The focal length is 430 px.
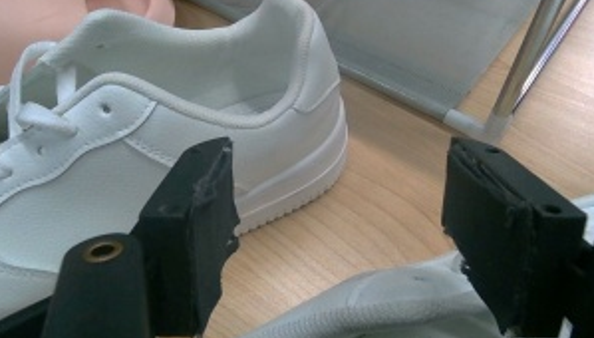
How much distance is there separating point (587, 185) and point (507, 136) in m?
0.052

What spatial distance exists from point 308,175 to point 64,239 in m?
0.115

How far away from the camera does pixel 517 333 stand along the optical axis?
7.7 cm

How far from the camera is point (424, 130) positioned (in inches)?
10.94

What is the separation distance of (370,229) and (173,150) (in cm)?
11.6

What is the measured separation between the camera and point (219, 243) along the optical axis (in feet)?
0.286

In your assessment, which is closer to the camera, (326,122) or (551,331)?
(551,331)

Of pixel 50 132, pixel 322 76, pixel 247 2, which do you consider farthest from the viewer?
pixel 247 2

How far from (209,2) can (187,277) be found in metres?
0.340

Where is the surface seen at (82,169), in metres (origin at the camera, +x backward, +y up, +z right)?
(-0.171, 0.000, -0.084)

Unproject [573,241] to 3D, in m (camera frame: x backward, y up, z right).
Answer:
(-0.069, -0.012, 0.044)

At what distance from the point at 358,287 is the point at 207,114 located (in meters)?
0.097

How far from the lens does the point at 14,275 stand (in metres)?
0.178

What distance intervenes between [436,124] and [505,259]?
0.215 m

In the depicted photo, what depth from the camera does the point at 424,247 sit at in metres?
0.229

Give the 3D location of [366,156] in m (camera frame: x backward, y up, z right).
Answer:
(-0.268, 0.008, 0.043)

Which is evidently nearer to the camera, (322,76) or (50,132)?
(50,132)

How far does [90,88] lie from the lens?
163mm

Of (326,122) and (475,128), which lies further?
(475,128)

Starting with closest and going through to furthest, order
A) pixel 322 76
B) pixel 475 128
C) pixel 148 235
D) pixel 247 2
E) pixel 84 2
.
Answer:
1. pixel 148 235
2. pixel 322 76
3. pixel 475 128
4. pixel 84 2
5. pixel 247 2

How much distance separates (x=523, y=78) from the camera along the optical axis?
0.740 feet

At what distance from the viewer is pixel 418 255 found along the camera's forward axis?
0.745 ft

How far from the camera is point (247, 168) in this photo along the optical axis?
19.8cm
